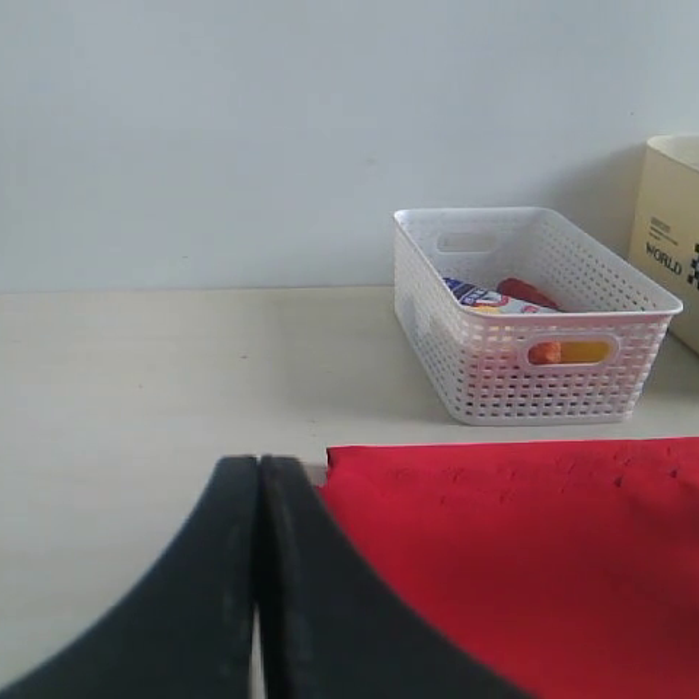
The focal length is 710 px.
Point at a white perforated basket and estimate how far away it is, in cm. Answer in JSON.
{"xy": [472, 353], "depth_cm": 45.4}
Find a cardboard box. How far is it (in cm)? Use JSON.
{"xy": [679, 226], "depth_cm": 57.5}
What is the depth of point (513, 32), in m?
0.582
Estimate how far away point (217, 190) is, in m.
0.632
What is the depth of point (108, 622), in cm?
7.0
